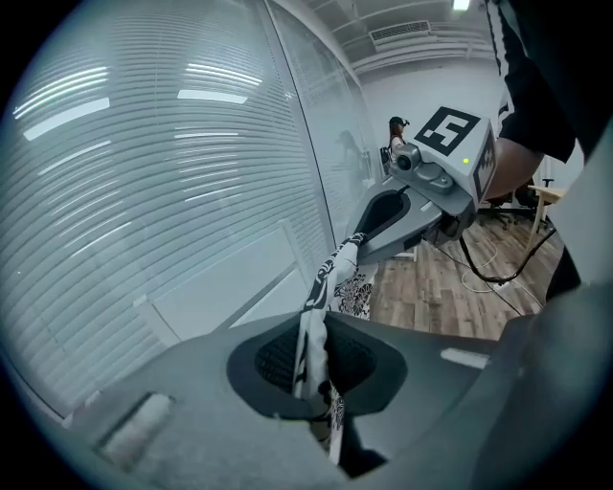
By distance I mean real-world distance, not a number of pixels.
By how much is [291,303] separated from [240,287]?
16.1cm

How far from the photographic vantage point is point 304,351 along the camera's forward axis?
8.2 cm

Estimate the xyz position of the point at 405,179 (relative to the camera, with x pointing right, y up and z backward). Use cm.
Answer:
(11.1, 7.2, -14.0)

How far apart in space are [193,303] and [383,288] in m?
1.283

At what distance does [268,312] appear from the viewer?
1.021 ft

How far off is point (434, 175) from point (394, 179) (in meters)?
0.053

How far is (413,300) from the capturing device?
0.899 meters

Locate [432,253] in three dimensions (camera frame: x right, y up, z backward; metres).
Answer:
(1.341, -0.123, -1.281)

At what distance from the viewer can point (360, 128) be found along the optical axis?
1.252 m

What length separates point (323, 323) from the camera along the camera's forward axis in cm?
8.9

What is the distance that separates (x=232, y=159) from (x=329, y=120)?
69.6cm

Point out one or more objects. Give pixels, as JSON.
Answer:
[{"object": "fabric", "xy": [326, 288]}]

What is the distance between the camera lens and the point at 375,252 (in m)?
0.134

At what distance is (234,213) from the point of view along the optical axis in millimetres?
331

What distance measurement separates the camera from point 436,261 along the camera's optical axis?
45.26 inches

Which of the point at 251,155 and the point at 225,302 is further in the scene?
the point at 251,155

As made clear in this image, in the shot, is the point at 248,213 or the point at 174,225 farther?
the point at 248,213

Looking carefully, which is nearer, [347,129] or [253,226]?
[253,226]
